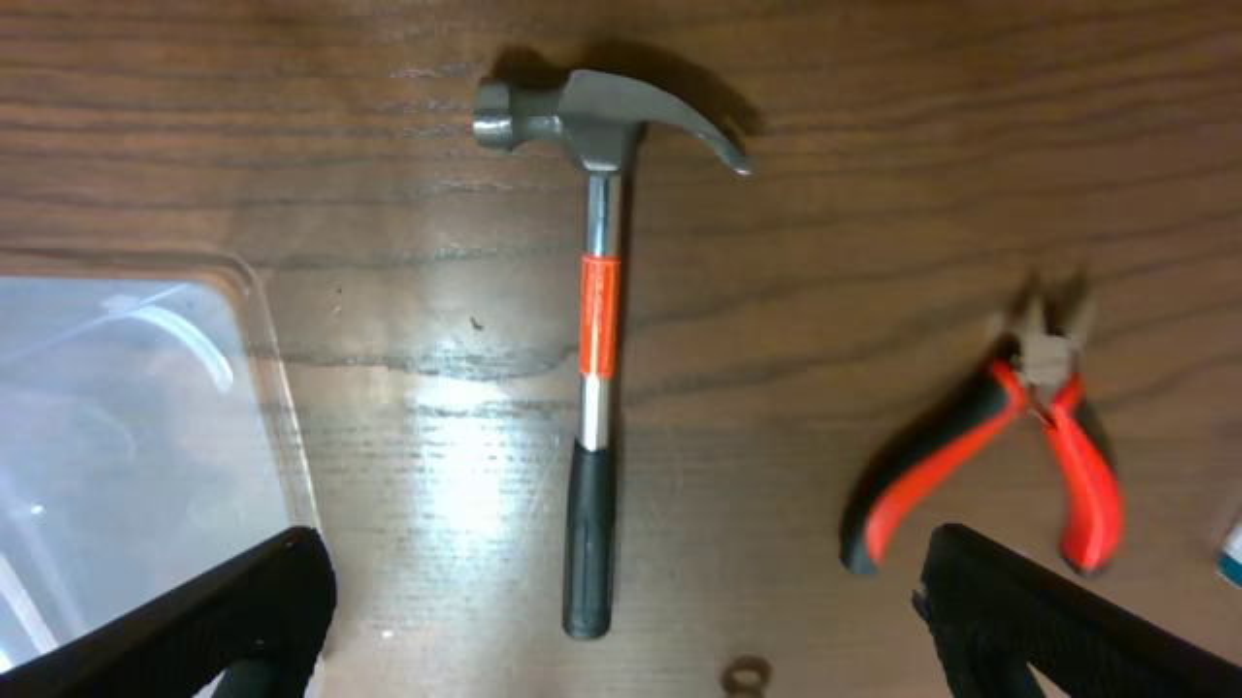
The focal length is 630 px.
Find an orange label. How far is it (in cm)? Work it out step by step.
Location: (602, 268)
Opposite edges: (596, 375), (601, 258)
Apparent size = √((601 - 596)² + (375 - 258)²) = 117 px
True size ≈ 3.3 cm
Depth = focal length · true size / apparent size = 630 · 3.3 / 117 = 17.8 cm
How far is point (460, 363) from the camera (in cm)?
18.8
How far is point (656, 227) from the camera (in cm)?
17.1
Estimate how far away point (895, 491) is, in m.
0.194
